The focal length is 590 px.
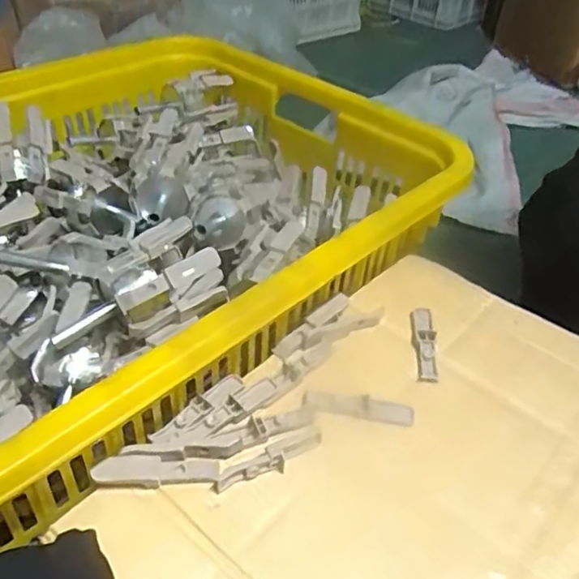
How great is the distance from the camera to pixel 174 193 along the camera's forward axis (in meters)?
0.695

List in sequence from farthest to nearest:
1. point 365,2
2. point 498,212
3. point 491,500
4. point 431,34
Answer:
point 365,2 → point 431,34 → point 498,212 → point 491,500

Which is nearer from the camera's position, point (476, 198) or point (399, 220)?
point (399, 220)

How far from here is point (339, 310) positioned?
0.615 m

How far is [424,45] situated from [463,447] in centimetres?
192.0

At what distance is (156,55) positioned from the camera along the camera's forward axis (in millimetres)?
929

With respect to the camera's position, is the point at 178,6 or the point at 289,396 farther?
the point at 178,6

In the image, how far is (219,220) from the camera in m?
0.667

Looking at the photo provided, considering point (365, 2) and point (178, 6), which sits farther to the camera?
point (365, 2)

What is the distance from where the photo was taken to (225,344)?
0.465 m

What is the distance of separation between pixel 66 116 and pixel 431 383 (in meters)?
0.662

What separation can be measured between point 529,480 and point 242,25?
159.4 cm

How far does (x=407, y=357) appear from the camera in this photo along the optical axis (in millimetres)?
590

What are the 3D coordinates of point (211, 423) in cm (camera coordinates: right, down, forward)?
(-6.8, 11.6, 51.1)

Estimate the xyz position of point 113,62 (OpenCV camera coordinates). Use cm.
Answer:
(-26.6, -34.4, 89.7)

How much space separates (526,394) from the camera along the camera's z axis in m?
0.573

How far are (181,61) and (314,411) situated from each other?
66.5cm

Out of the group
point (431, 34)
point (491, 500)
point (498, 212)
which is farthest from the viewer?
point (431, 34)

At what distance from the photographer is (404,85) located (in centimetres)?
152.4

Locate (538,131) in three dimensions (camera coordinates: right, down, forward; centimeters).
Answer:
(70.1, -44.3, 166.3)

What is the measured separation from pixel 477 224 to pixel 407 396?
82.8cm

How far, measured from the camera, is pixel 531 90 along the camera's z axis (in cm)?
180.6

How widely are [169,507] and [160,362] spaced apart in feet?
0.396
